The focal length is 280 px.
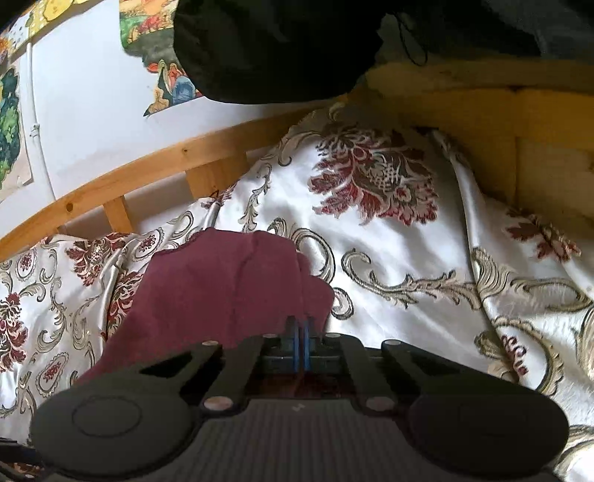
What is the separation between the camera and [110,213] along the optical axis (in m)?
0.442

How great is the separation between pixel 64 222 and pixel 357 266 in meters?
0.579

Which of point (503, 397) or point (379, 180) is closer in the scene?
point (503, 397)

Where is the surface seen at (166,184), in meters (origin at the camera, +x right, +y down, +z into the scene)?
(-0.255, -0.142, 0.470)

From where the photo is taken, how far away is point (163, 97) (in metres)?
0.439

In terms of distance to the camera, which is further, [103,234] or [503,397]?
[103,234]

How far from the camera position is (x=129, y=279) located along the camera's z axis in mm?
334

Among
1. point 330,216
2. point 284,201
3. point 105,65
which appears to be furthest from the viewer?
point 105,65

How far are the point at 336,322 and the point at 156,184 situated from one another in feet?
1.466

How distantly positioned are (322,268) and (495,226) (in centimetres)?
16.6

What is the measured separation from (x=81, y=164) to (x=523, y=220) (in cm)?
75.5

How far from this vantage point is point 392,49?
25.3cm

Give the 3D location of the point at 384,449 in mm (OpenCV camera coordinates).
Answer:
(16, 36, 41)

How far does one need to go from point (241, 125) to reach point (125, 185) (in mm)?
246

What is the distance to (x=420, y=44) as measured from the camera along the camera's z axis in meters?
0.218

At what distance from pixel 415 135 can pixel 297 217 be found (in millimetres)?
200

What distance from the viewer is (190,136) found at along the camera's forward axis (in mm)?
487

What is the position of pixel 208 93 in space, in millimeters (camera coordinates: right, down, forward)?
(-105, -191, 264)

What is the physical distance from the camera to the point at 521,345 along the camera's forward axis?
0.346 feet

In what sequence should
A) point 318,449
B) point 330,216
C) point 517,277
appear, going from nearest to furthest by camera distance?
point 318,449
point 517,277
point 330,216

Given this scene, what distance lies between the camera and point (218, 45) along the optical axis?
20.3cm

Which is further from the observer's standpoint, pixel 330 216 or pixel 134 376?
pixel 330 216

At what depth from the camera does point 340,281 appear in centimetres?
22.0
